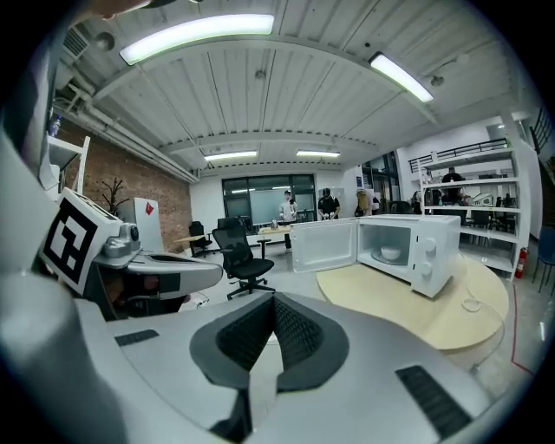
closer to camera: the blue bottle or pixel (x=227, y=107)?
No blue bottle in view.
Where in the image do you see the bowl, and how far from the camera (in m)?
(x=391, y=254), 0.49 metres
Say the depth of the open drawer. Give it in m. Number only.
Not in the image.
